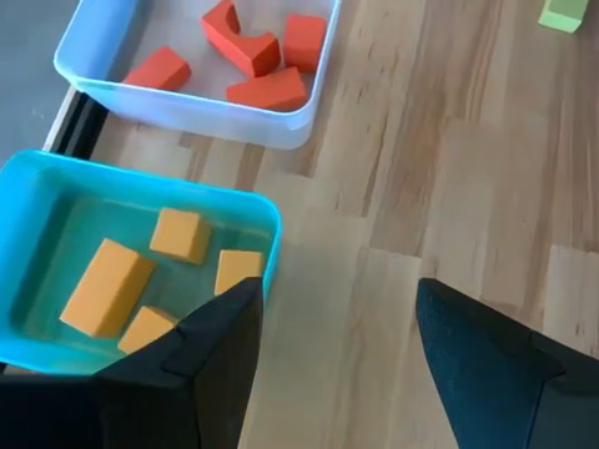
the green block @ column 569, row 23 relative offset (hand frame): 202 mm right, then 102 mm up, then 269 mm forward
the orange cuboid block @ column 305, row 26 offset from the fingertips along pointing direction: 253 mm
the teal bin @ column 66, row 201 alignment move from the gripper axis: 197 mm left, then 30 mm down
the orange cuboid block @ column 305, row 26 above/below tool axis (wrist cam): 96 mm up
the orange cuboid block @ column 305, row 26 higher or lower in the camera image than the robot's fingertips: higher
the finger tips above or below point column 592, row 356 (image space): above
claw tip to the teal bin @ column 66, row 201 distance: 281 mm
